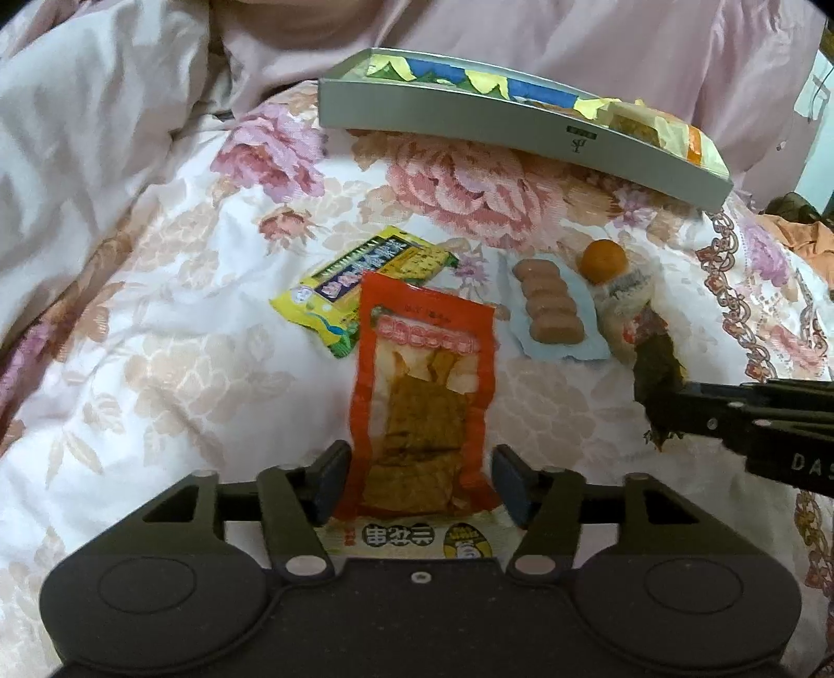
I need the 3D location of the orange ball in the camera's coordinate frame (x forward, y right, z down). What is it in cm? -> (25.5, 13.2, -7.0)
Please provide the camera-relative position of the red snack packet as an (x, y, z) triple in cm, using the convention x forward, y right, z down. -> (17.8, 0.1, 1.4)
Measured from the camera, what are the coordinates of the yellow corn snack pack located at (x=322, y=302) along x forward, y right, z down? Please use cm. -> (20.4, -5.3, -3.0)
